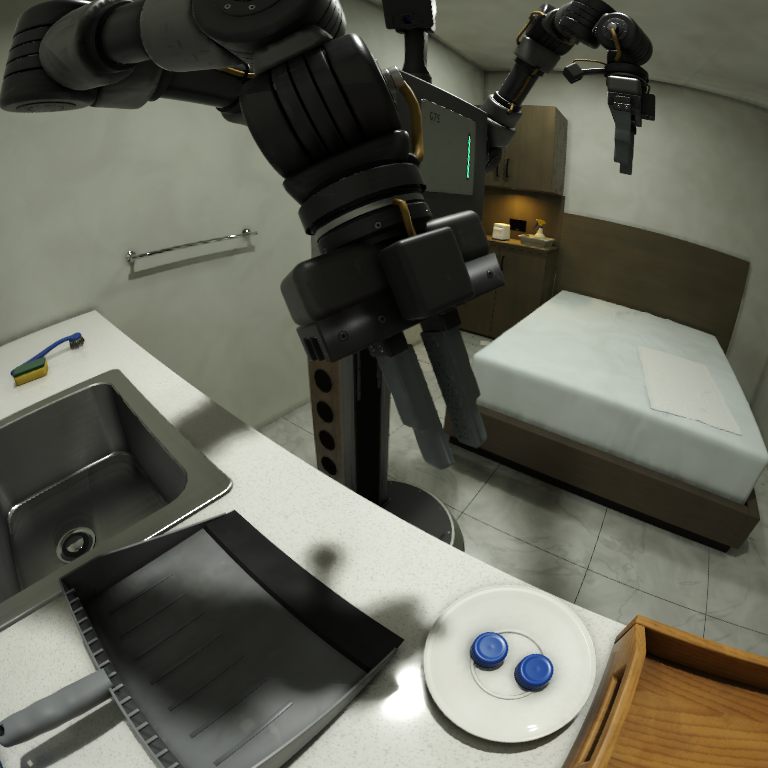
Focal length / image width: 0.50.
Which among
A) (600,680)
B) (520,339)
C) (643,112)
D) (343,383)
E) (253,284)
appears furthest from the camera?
(520,339)

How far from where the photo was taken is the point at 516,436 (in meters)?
1.723

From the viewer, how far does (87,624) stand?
8.90 inches

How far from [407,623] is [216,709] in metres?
0.182

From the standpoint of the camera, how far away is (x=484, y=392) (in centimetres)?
182.4

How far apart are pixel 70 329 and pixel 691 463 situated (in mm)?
2458

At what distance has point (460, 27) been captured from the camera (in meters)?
1.845

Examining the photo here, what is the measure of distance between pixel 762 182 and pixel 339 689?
3.839 meters

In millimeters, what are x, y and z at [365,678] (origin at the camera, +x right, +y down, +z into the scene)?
(-14, 226, 234)

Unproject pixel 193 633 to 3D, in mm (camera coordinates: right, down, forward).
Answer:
(-169, 222, 261)

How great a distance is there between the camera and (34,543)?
46.1 cm

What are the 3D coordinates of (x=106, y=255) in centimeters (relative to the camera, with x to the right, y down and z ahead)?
(-106.4, -49.3, 114.4)

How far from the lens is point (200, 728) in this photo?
18.4 centimetres

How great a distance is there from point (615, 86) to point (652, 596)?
1637 mm

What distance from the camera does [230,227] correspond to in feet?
5.107

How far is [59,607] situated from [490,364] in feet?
5.743

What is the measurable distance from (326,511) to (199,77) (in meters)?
0.495

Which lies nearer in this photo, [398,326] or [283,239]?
[398,326]

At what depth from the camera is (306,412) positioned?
227.0 centimetres

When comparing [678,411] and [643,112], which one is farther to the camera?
[678,411]

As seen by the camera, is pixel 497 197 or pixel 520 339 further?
pixel 497 197

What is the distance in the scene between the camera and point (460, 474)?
5.929 ft

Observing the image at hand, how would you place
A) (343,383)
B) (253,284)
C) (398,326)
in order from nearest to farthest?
1. (398,326)
2. (343,383)
3. (253,284)
